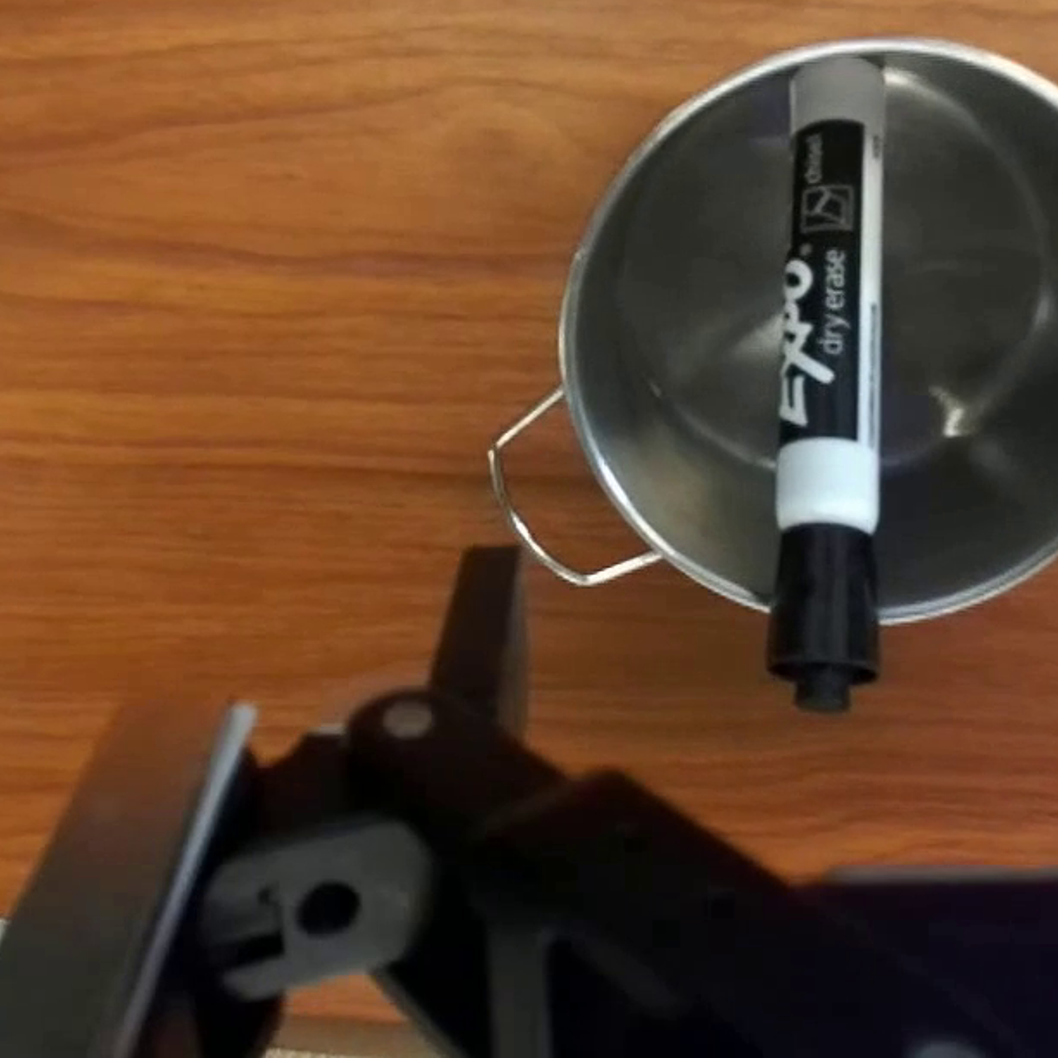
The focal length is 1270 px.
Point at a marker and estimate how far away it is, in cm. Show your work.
Position in the image: (832, 283)
Edge pixels: (820, 710), (846, 56)
Span in pixels = √((846 - 820)² + (710 - 56)²) = 655 px
Physical span ≈ 10.3 cm
Depth = focal length · physical span / span in pixels = 1270 · 10.3 / 655 = 20.0 cm
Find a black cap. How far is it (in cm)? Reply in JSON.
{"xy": [827, 599], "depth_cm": 19.1}
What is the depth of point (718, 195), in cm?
25.0
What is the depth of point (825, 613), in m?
0.19
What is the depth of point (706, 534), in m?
0.23
